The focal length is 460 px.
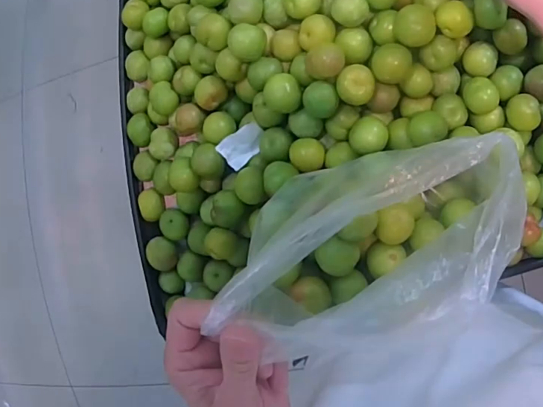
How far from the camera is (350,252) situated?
39.1cm

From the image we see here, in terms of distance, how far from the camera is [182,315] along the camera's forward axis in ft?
0.885

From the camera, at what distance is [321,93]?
42.8 cm

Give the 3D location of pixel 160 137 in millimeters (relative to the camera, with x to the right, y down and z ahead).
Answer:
(-137, -75, 540)

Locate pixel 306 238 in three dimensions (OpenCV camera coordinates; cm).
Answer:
(2.0, 2.0, 26.0)

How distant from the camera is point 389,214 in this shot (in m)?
0.383

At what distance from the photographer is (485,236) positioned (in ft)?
1.042

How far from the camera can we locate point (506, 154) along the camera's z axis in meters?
0.274

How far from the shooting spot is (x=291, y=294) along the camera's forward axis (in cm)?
40.9

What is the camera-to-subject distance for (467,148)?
10.09 inches

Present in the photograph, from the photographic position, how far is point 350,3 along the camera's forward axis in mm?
405

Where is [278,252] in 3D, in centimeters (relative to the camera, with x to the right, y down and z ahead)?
(0.4, 2.8, 25.9)
